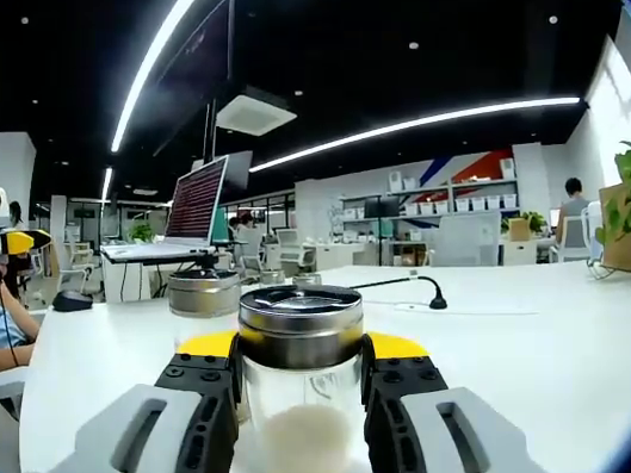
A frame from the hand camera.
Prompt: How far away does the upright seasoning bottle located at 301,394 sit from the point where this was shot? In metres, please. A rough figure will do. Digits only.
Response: 0.1

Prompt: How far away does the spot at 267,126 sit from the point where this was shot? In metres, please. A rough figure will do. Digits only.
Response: 3.4

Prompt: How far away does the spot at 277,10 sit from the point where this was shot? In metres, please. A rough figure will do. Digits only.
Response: 1.5

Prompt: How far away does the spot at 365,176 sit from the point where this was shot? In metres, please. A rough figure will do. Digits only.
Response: 5.4

